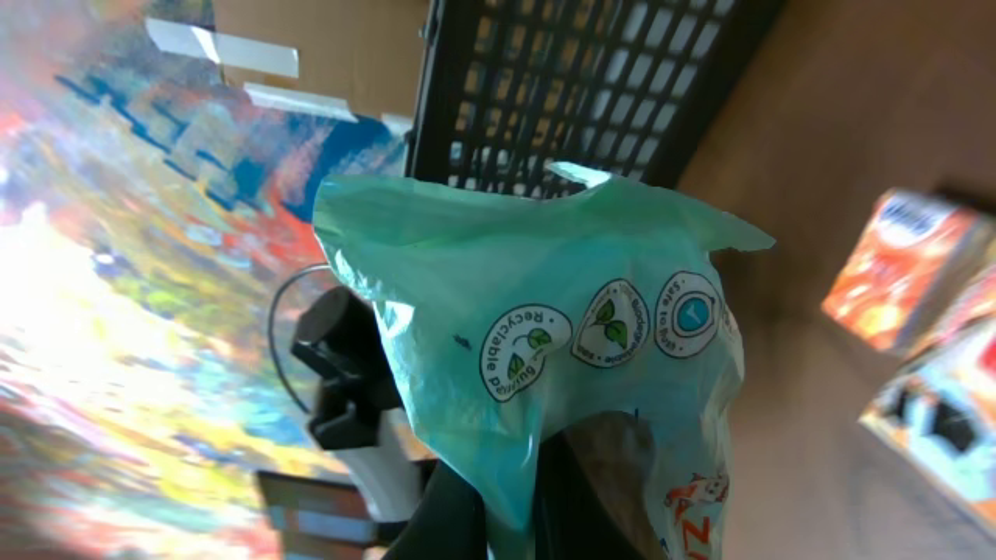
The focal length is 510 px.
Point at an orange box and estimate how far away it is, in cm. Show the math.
Pixel: (918, 255)
Edge pixels: (870, 343), (947, 202)
Span in pixels = √((947 - 870)² + (343 - 202)²) = 161 px
Physical span ≈ 7.6 cm
Distance = focal length × physical span / span in pixels = 510 × 7.6 / 161 = 24.1 cm
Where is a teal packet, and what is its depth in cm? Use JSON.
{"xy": [554, 319], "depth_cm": 7.0}
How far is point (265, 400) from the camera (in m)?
1.459
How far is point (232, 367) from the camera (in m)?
1.356
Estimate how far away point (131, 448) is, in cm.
162.9
